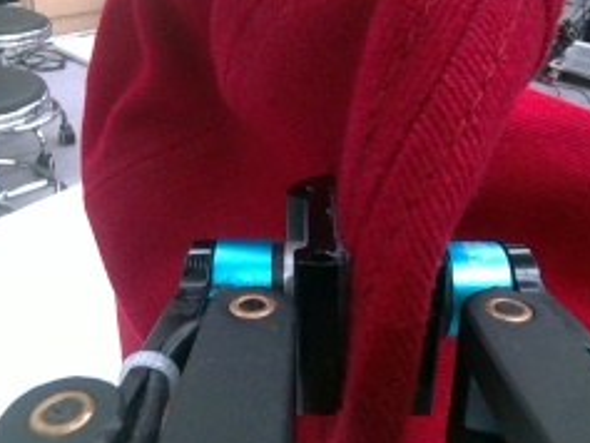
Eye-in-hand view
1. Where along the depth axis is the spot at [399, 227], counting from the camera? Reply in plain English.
It's roughly 0.08 m from the lens.
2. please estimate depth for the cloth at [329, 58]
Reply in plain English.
That's 0.09 m.
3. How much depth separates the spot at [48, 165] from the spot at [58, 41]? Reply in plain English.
Estimated 0.97 m.
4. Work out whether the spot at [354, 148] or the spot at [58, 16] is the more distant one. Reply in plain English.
That would be the spot at [58, 16].
